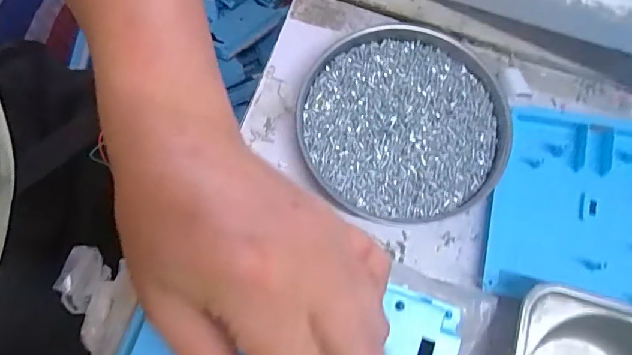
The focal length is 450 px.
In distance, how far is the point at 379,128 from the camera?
30.7 cm

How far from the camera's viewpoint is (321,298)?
0.152m

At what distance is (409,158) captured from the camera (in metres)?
0.301

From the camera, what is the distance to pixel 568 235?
29.6cm

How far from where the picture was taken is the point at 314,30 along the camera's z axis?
1.089 ft

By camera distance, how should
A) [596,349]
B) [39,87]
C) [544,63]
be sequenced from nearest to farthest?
[596,349]
[544,63]
[39,87]

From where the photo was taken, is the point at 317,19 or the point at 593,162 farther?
the point at 317,19

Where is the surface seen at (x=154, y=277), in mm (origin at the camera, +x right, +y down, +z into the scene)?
(-56, 35, 156)

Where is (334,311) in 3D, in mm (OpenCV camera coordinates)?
(6, 46, 154)

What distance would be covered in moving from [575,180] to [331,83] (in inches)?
6.88

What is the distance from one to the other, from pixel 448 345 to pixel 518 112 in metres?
0.171

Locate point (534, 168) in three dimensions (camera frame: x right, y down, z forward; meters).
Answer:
(0.149, -0.006, 0.308)

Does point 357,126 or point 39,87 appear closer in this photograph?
point 357,126

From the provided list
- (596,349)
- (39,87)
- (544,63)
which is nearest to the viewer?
(596,349)

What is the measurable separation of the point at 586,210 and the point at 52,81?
41.8 cm

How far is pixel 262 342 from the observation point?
14.1cm

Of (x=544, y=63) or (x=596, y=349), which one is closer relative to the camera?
(x=596, y=349)

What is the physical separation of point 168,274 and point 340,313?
0.059 metres

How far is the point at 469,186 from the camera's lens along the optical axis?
0.956 feet

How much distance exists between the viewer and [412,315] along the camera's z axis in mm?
226

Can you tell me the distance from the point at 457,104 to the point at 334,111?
0.275ft

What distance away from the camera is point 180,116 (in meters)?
0.178

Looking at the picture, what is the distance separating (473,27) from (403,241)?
0.166 m
